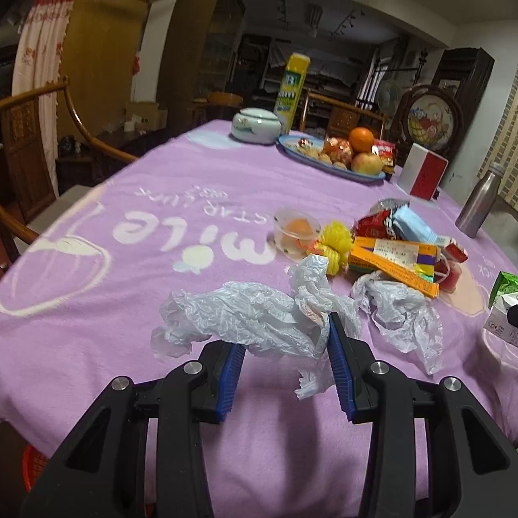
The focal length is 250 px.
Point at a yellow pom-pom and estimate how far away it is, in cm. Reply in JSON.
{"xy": [334, 244], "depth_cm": 25.2}
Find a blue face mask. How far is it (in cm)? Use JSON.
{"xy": [408, 222], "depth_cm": 27.0}
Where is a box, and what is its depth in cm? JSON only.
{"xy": [153, 117], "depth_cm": 168.7}
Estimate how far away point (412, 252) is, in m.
0.26
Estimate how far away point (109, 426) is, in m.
0.04
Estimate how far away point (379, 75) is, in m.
2.82
